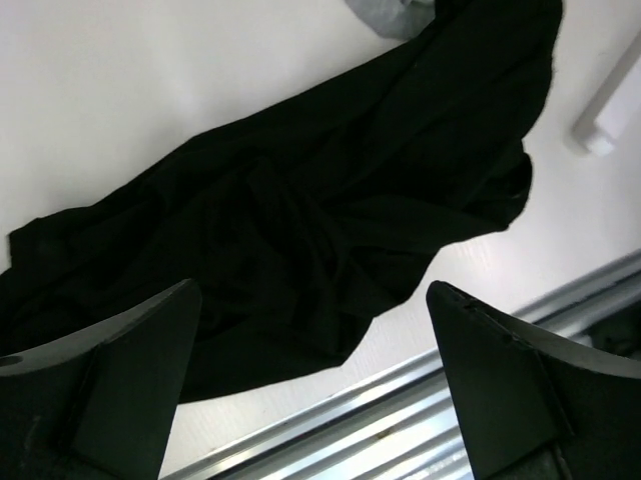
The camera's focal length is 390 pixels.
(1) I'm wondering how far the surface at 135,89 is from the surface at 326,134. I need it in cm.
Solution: 13.9 cm
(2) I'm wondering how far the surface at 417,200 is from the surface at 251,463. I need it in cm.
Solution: 25.0 cm
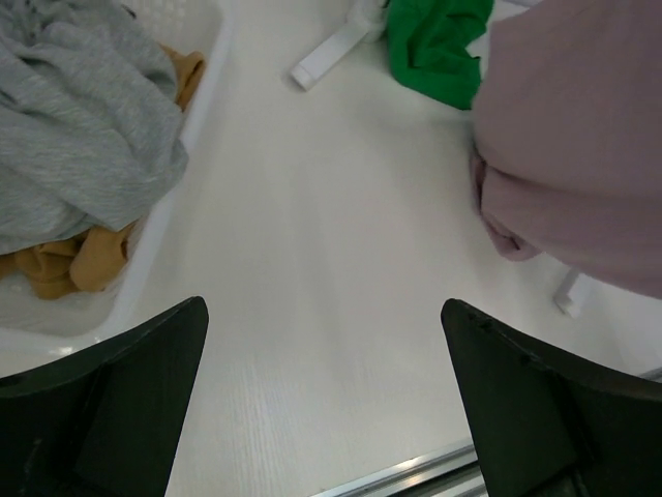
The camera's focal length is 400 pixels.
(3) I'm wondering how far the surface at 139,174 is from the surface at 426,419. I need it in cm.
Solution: 37.7 cm
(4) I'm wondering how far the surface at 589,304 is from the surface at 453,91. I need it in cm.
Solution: 38.3 cm
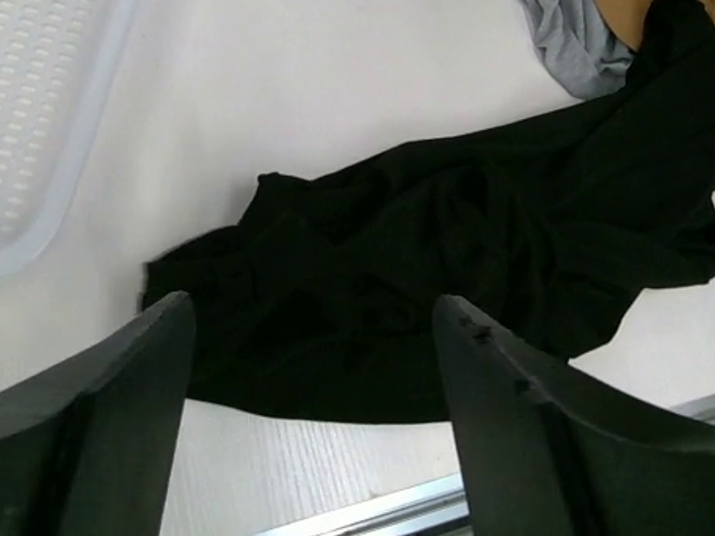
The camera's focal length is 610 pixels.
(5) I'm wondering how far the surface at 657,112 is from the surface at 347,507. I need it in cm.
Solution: 36.8 cm
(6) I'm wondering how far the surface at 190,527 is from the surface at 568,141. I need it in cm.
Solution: 37.1 cm
